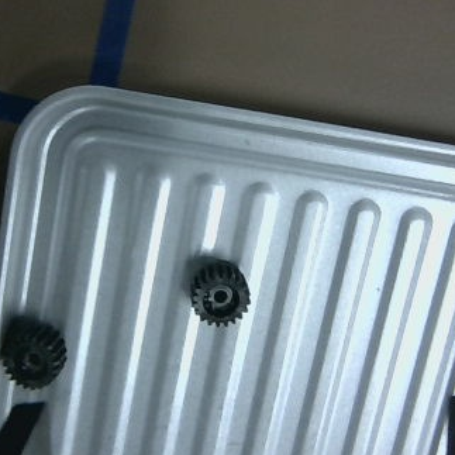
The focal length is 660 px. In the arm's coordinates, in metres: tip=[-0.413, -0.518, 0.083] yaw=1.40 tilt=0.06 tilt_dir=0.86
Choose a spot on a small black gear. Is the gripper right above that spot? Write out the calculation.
Small black gear: pixel (219, 290)
Where the gripper would land: (218, 308)
Error right in the picture ≈ 0.001 m
Error up in the picture ≈ 0.006 m
Picture right, in the arm's axes = (cos(yaw), sin(yaw)) = (cos(1.40), sin(1.40)) = (0.170, 0.985)
Picture up, in the arm's axes = (-sin(yaw), cos(yaw)) = (-0.985, 0.170)
Move = error right × picture right + error up × picture up = 0.001 × (0.170, 0.985) + 0.006 × (-0.985, 0.170) = (-0.006, 0.002) m
Target = tip + move = (-0.413, -0.518) + (-0.006, 0.002) = (-0.419, -0.516) m
Length of the move = √((-0.006)² + 0.002²) = 0.006 m
Lined up (within 0.02 m)? 0.006 < 0.02, so yes
